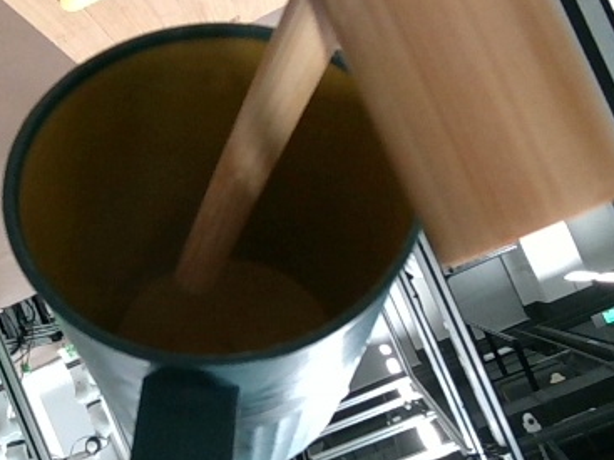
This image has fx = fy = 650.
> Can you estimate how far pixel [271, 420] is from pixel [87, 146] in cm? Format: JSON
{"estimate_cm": 7}
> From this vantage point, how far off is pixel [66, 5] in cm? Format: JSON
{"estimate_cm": 48}
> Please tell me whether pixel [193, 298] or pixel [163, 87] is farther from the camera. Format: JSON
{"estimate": "pixel [193, 298]"}
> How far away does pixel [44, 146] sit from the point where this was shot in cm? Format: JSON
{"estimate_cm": 13}
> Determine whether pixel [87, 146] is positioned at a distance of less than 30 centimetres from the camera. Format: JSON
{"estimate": true}
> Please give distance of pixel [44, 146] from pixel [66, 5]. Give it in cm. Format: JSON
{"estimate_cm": 40}
